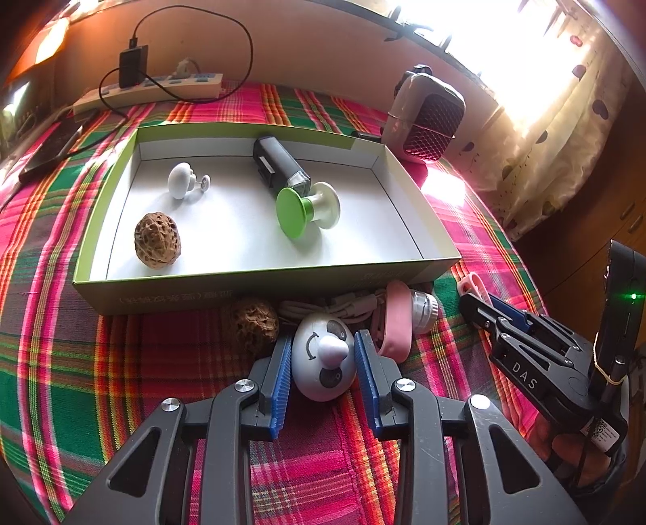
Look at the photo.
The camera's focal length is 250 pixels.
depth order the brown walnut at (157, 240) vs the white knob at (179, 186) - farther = white knob
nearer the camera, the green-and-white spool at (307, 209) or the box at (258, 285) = box
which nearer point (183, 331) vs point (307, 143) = point (183, 331)
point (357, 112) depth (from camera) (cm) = 39.4
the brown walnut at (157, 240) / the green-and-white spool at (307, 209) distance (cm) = 9.0
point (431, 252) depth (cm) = 19.3
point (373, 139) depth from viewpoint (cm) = 31.2
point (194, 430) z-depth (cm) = 6.0
